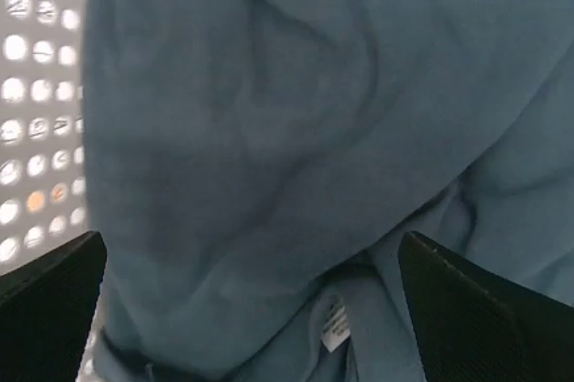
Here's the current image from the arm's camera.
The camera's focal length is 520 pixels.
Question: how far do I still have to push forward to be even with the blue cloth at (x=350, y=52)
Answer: 5.8 centimeters

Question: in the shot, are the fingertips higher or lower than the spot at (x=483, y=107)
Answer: lower

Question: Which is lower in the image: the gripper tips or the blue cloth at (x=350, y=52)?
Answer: the gripper tips

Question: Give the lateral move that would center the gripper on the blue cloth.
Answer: 3.2 centimeters to the right

